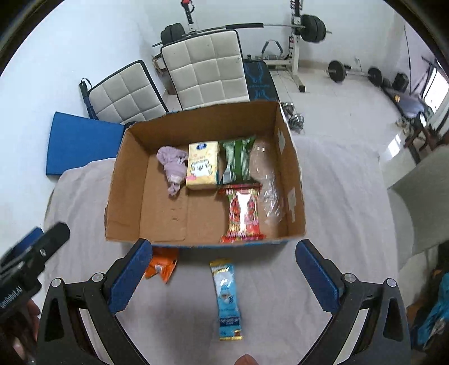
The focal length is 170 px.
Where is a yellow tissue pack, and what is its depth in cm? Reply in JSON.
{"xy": [203, 164], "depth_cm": 33.4}
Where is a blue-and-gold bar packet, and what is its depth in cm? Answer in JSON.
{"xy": [227, 298], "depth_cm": 26.7}
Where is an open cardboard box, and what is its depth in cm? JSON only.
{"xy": [132, 180], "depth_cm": 34.9}
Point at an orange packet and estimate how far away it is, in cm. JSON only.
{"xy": [163, 267], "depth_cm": 27.7}
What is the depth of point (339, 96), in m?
1.303
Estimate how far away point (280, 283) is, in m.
0.273
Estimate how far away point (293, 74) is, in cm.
144.2
